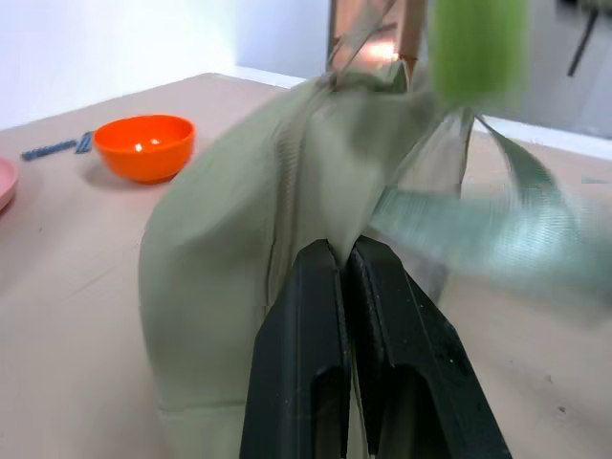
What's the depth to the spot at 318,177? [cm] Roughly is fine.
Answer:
Roughly 10 centimetres.
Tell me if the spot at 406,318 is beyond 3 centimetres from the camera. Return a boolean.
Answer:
True
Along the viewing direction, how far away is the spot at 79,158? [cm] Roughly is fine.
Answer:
It's 47 centimetres away.
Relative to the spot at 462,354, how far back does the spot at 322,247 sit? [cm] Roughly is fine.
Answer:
My estimate is 2 centimetres.
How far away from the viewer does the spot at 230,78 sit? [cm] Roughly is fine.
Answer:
It's about 83 centimetres away.
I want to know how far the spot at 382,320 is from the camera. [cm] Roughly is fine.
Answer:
That's 6 centimetres.
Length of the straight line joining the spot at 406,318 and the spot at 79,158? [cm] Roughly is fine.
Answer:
Somewhere around 52 centimetres.
